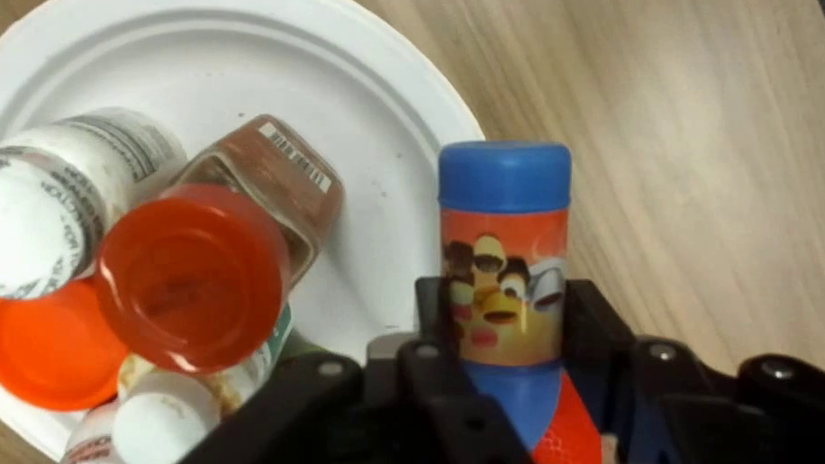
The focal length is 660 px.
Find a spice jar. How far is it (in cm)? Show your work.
Location: (262, 161)
Edges: (218, 141), (326, 237)
Size in the image = sqrt((326 - 218)^2 + (237 - 141)^2) = 144 px
Real size ≈ 4.3 cm
Distance = focal length * real size / size in the image = 660 * 4.3 / 144 = 19.7 cm
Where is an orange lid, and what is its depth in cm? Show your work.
Location: (194, 251)
Edges: (112, 326), (280, 235)
Size in the image = sqrt((280 - 112)^2 + (326 - 235)^2) = 191 px
Real size ≈ 4.4 cm
Distance = focal length * real size / size in the image = 660 * 4.4 / 191 = 15.2 cm
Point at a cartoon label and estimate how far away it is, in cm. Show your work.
Location: (503, 249)
Edges: (502, 365), (504, 214)
Size in the image = sqrt((504 - 502)^2 + (365 - 214)^2) = 151 px
Real size ≈ 3.8 cm
Distance = focal length * real size / size in the image = 660 * 3.8 / 151 = 16.6 cm
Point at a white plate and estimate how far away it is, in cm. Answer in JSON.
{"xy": [202, 41], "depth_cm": 23.1}
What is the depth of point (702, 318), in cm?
26.6
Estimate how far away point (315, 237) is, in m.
0.195
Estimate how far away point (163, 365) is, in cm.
15.7
